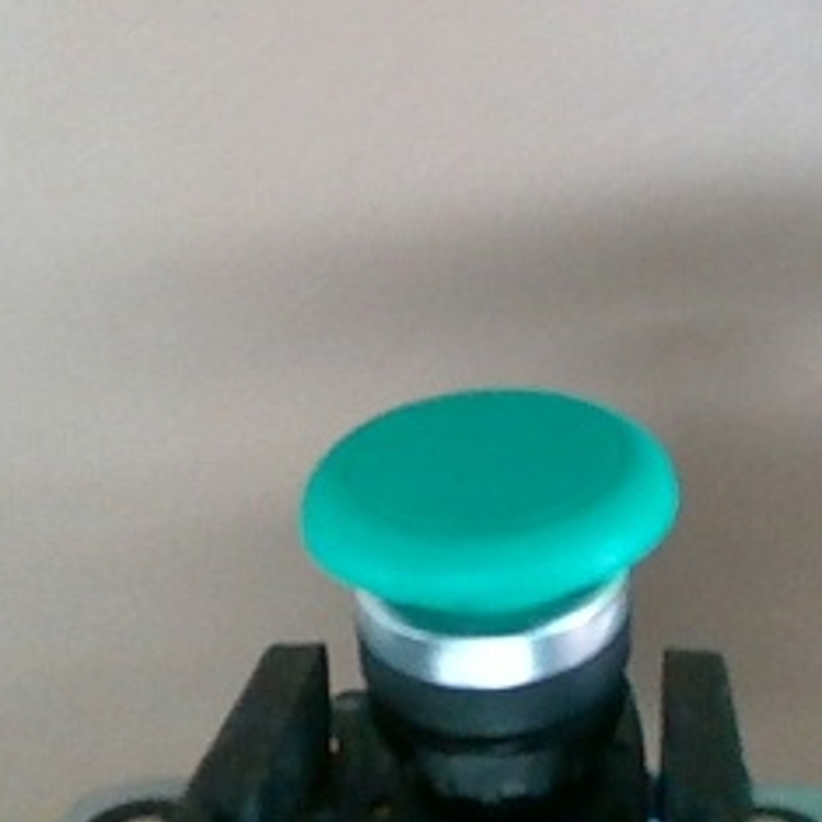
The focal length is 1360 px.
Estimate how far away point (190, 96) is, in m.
0.307
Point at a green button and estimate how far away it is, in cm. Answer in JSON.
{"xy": [484, 512], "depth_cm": 13.9}
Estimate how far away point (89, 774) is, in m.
0.334
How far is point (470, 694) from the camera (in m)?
0.133
